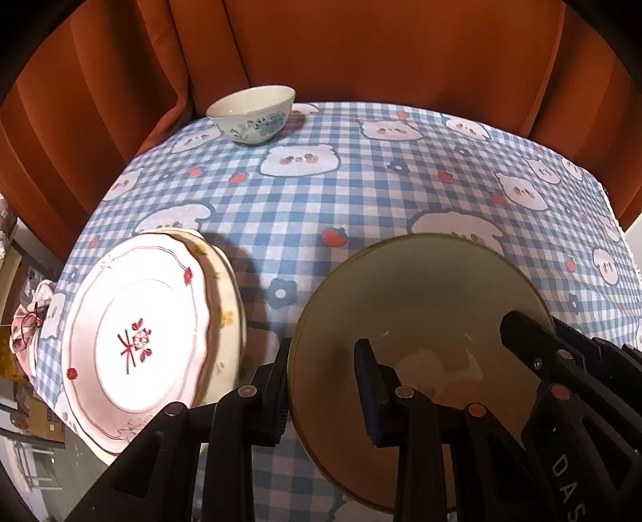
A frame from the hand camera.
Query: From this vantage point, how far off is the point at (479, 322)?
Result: 11.2 cm
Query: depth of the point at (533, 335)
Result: 7.4 cm
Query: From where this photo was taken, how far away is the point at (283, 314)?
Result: 18.9 cm
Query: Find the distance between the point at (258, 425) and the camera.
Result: 6.4 cm
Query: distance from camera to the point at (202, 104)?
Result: 36.2 cm
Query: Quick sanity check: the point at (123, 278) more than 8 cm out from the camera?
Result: yes
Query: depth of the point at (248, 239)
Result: 22.6 cm
